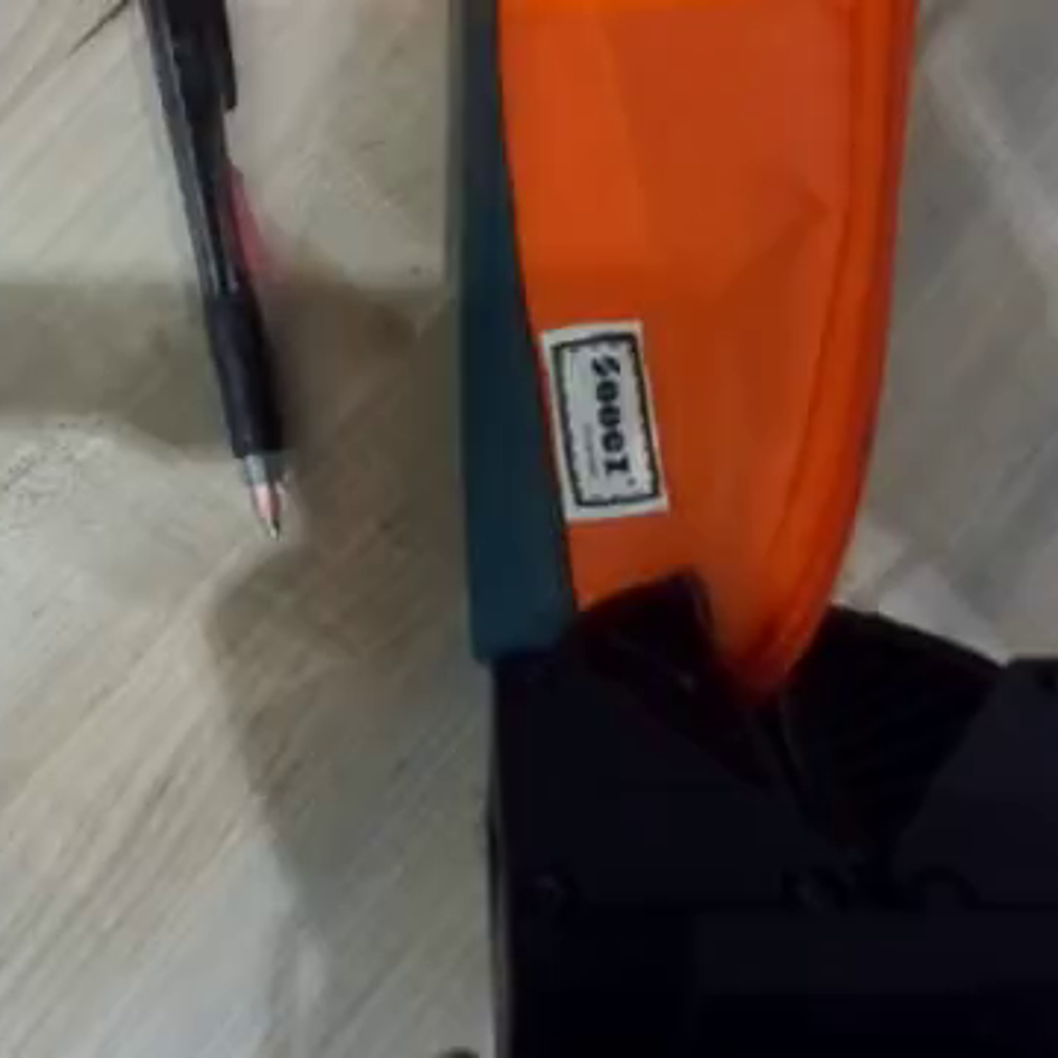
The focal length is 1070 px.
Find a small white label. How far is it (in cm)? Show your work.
Pixel: (592, 368)
Opposite edges: (590, 327), (617, 517)
Size in the image = √((617 − 590)² + (517 − 327)²) = 192 px
Actual size ≈ 3.4 cm
Distance from the camera = focal length × actual size ÷ size in the image = 1070 × 3.4 ÷ 192 = 18.9 cm
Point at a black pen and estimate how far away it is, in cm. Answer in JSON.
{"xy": [201, 57], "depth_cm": 22.0}
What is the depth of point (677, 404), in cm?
18.2
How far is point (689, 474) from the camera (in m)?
0.181
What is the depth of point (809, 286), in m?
0.166
